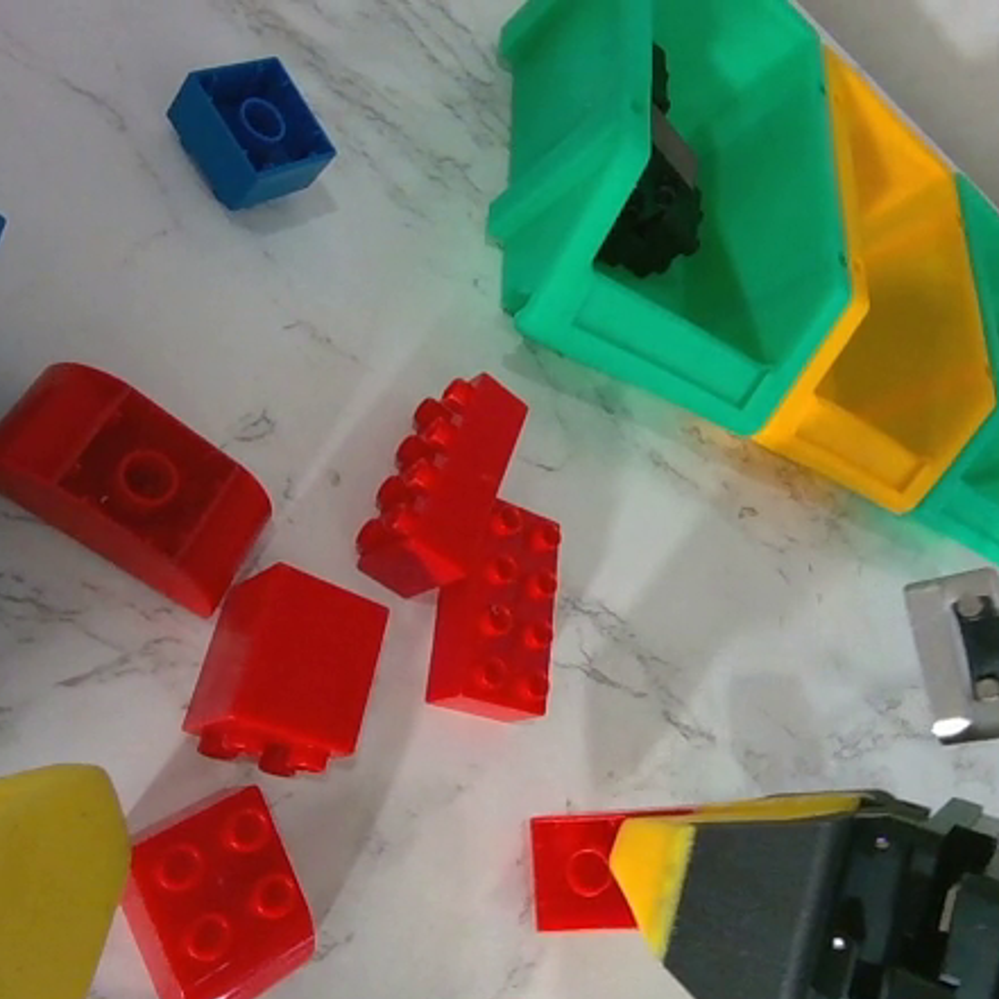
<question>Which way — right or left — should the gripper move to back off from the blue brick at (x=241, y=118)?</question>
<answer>Right</answer>
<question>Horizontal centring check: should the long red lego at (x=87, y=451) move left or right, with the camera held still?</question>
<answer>Right</answer>
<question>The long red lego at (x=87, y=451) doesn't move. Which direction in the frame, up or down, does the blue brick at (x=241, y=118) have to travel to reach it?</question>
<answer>Down</answer>
